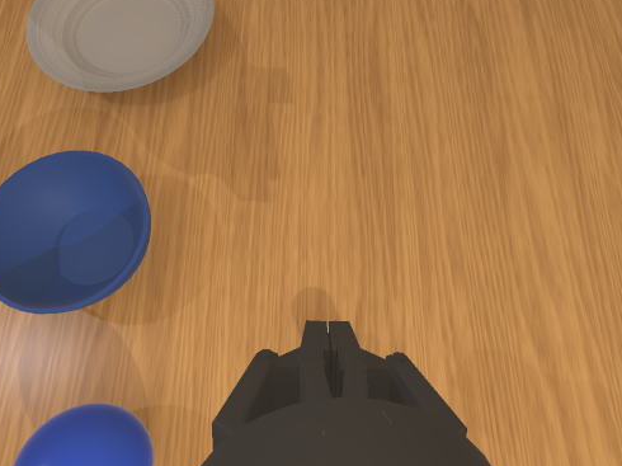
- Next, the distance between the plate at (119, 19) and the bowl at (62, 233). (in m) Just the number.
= 0.198
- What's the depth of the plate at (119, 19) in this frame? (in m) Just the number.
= 0.351
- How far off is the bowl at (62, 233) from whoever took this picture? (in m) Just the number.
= 0.281
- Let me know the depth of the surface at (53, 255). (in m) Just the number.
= 0.275
